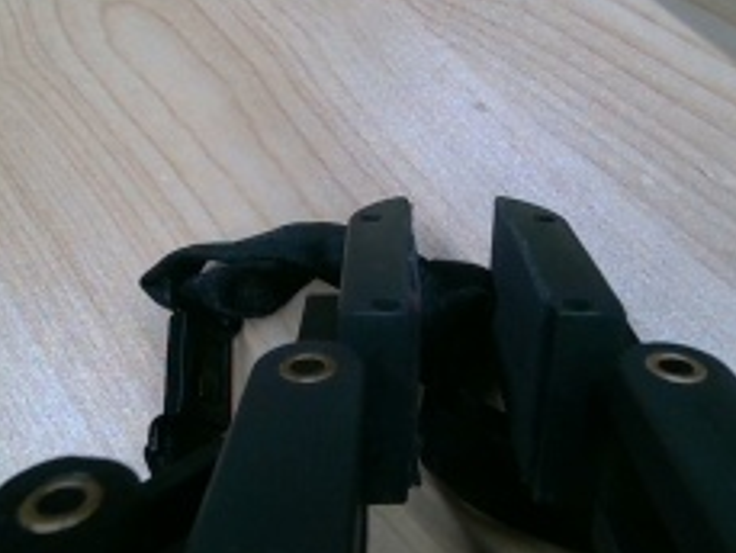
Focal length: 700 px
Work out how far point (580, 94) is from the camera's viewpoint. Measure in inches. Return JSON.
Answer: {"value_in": 4.9}
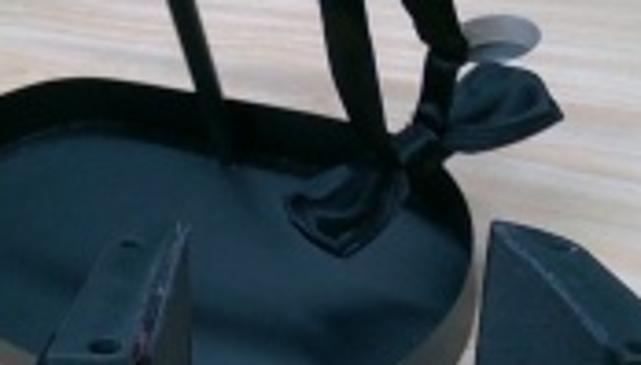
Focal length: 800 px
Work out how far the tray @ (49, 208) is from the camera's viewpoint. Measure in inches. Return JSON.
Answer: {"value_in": 15.2}
